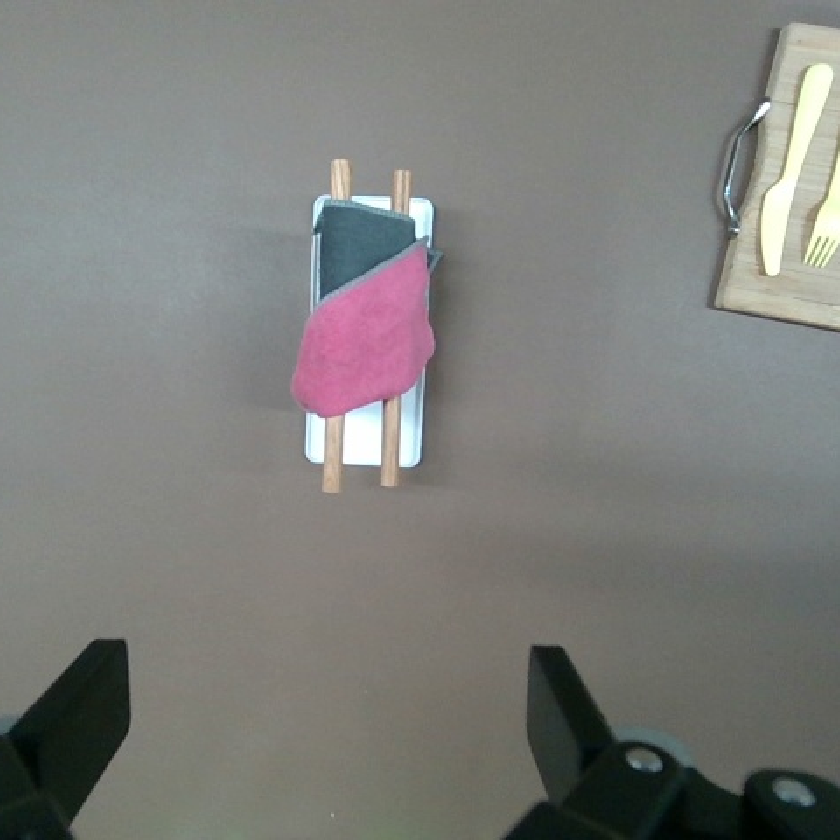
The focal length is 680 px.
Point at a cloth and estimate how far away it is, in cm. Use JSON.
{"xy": [364, 350], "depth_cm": 49.7}
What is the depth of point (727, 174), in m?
0.590
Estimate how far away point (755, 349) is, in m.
0.607
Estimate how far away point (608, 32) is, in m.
0.583
